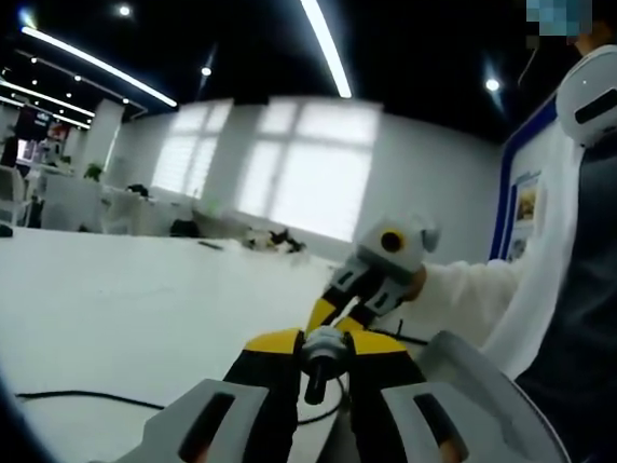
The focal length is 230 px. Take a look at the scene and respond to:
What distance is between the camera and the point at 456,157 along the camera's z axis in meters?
2.199

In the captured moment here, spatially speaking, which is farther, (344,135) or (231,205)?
(231,205)

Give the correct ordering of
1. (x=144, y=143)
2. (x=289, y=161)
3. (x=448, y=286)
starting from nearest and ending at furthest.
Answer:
(x=448, y=286) < (x=289, y=161) < (x=144, y=143)

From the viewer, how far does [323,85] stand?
8.916ft

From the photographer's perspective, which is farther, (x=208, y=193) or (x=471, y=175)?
(x=208, y=193)

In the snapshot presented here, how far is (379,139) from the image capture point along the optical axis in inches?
98.36

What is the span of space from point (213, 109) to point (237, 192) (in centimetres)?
167.8

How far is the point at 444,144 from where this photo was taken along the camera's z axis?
7.370 feet

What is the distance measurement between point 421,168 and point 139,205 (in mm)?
3412

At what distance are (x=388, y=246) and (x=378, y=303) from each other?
0.065 m

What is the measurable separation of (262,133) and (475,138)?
9.324 ft

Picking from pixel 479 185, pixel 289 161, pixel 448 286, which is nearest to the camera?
pixel 448 286

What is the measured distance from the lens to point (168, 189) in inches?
135.40

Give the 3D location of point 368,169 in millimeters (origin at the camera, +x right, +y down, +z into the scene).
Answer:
(693, -718, 2540)

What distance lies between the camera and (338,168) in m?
2.645

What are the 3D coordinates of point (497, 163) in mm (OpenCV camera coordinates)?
(2314, -836, 2006)

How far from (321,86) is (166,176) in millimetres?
3018

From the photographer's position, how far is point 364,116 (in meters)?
2.560

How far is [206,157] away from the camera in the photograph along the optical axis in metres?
3.224

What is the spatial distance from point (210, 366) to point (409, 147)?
2.755 meters

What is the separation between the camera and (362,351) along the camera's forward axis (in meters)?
0.083

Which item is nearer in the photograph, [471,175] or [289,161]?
[471,175]

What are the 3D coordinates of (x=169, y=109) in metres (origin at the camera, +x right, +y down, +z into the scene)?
(-2.926, -2.495, 3.620)
